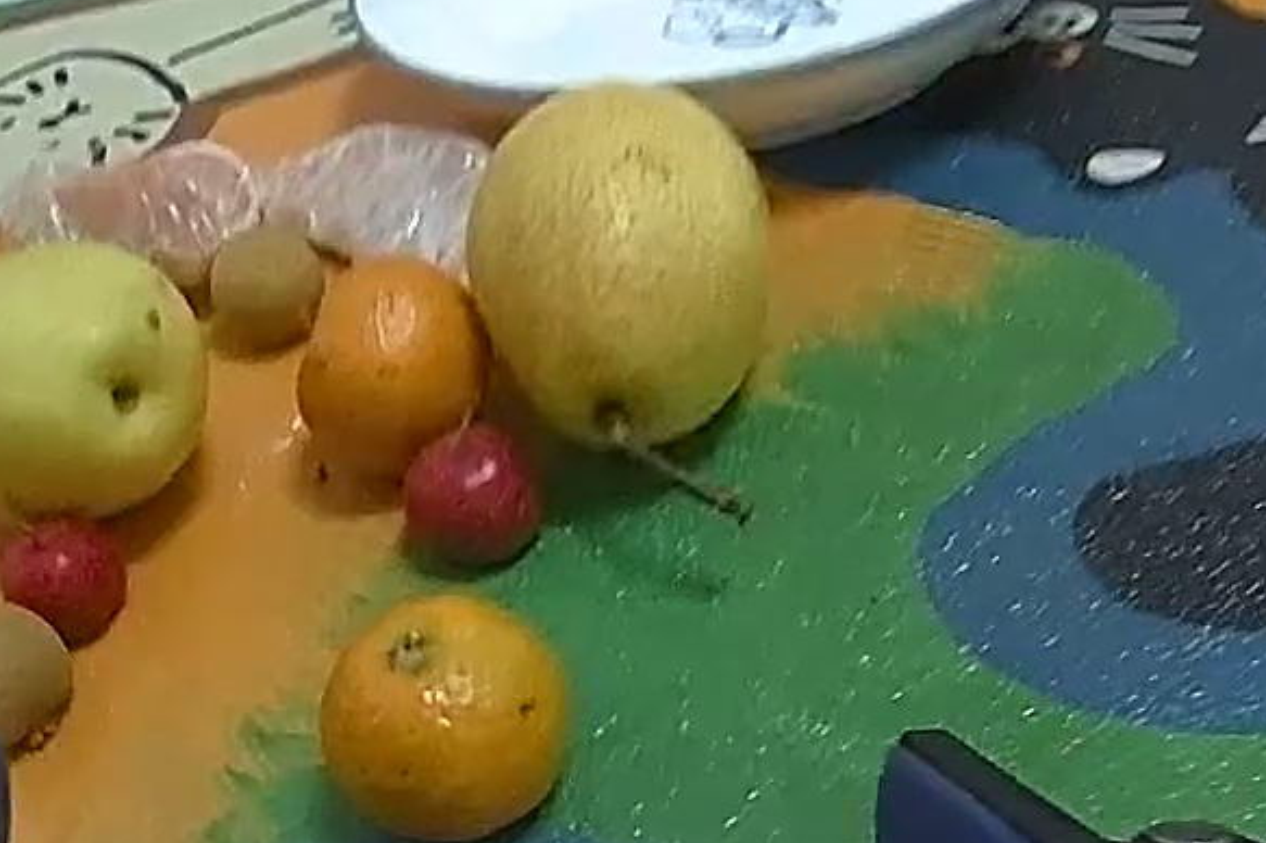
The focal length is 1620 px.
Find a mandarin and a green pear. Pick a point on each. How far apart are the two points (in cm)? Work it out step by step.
Mandarin: pixel (444, 718), depth ≈ 23.7 cm
Green pear: pixel (51, 381), depth ≈ 30.9 cm
Offset in the image plane ≈ 9.0 cm
Depth offset = 30.9 − 23.7 = 7.2 cm
Total distance = √(offset in the image plane² + depth offset²) = √(9.0² + 7.2²) = 11.5 cm
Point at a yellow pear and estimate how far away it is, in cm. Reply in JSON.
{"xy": [617, 257], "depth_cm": 28.8}
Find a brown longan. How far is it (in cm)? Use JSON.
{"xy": [1, 672], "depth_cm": 29.0}
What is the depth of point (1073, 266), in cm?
32.2
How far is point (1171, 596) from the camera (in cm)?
24.8
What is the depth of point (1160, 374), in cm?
29.0
